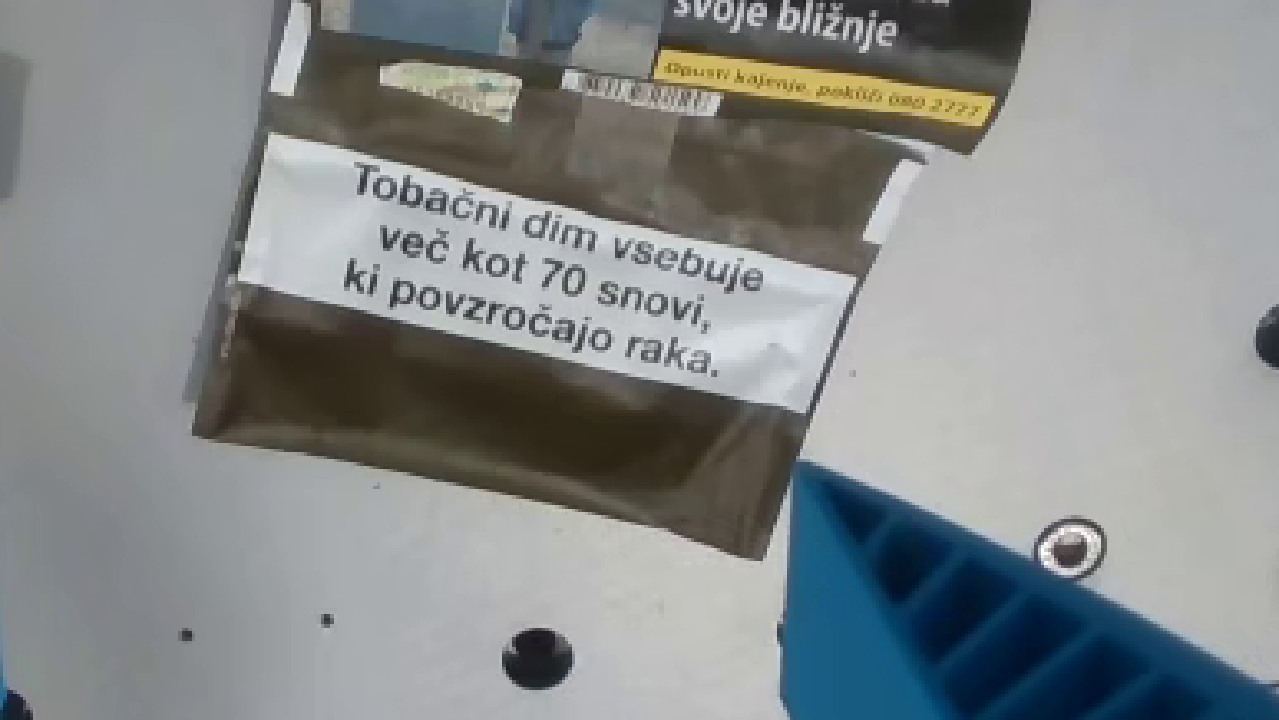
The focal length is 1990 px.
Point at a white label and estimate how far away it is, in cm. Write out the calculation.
Location: (365, 232)
Endpoints: (255, 206), (829, 350)
Size in pixels = √((829 - 255)² + (350 - 206)²) = 592 px
Real size ≈ 13.8 cm
Depth = focal length × real size / size in pixels = 1990 × 13.8 / 592 = 46.4 cm
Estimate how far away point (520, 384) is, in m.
0.47
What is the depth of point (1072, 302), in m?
0.47
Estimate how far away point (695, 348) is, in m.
0.47
